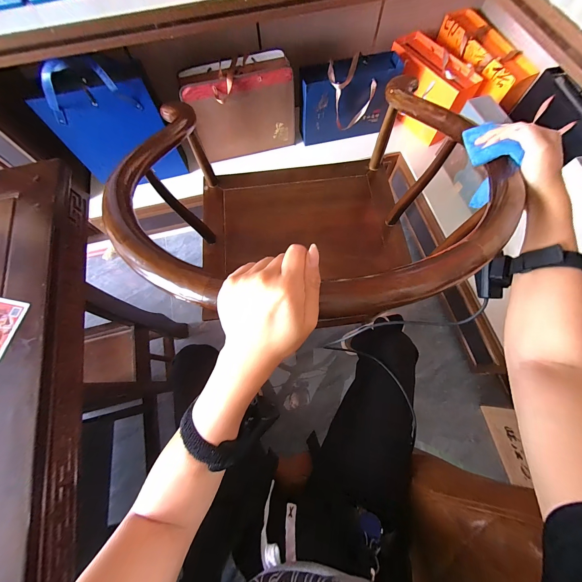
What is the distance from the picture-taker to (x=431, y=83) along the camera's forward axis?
94.7 centimetres

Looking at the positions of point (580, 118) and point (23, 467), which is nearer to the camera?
point (23, 467)

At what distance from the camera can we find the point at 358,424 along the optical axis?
50.9cm

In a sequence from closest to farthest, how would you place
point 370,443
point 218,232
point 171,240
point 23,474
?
point 23,474
point 370,443
point 218,232
point 171,240

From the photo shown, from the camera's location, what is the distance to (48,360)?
1.175ft

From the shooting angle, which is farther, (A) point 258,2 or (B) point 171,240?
(B) point 171,240

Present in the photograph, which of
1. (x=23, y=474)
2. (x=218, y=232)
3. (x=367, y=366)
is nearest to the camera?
(x=23, y=474)

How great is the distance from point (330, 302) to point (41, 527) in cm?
42.9

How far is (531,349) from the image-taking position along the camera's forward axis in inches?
10.85

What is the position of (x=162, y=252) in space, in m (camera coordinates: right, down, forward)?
(-0.146, -0.044, 0.290)

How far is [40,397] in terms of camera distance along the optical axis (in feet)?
1.106

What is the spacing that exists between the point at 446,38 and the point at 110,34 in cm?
119.1

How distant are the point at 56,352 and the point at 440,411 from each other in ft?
3.719

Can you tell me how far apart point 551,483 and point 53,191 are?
73.1 cm

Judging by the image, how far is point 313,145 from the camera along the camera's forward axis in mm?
1111

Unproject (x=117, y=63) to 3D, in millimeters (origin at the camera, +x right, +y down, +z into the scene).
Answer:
(-508, -666, 746)

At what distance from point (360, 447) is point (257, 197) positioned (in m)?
0.682

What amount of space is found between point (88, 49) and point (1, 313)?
759mm

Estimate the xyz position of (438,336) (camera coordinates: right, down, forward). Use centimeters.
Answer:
(58.4, 18.0, 101.2)

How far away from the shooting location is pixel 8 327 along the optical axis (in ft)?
1.189

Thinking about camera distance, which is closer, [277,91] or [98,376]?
[98,376]

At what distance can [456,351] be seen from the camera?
978 mm

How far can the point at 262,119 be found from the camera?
976 millimetres
